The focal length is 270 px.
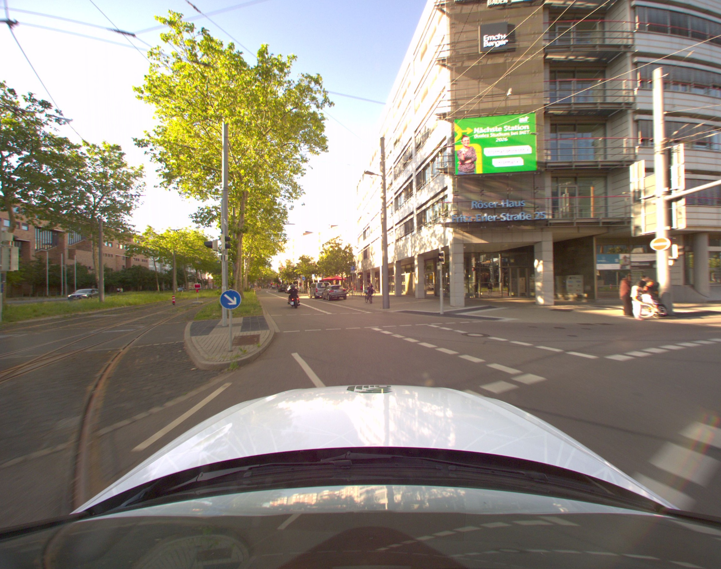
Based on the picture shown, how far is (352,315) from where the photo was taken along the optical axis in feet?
37.7

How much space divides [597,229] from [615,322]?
1155 centimetres

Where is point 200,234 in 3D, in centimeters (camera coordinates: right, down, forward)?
(-4115, -1204, 6725)

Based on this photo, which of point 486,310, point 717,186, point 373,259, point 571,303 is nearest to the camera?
point 486,310

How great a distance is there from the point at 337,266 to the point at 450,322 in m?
33.7

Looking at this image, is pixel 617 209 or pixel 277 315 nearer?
pixel 277 315

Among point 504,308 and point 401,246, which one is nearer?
point 504,308

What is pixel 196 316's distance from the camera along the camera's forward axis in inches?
472

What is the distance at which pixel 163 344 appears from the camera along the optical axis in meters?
6.35

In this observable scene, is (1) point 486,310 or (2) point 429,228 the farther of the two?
(2) point 429,228

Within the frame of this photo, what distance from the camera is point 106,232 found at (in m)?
24.3

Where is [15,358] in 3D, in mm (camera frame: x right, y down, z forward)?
(-7117, 1525, 5482)

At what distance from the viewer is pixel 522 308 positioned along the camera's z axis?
1360 cm

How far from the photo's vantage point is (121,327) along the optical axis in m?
9.63

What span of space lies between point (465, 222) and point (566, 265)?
9892 mm

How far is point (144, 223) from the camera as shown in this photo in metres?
40.7

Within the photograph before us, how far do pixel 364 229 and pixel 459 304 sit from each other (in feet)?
107

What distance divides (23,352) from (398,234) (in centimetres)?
2489

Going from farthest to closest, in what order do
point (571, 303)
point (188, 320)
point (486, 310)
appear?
1. point (571, 303)
2. point (486, 310)
3. point (188, 320)

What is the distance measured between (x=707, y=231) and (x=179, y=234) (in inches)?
2586

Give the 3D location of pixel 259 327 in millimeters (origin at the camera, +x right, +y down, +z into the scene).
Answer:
(-2972, 1244, 7598)

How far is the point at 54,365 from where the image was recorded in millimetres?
4834

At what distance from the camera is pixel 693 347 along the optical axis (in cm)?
541
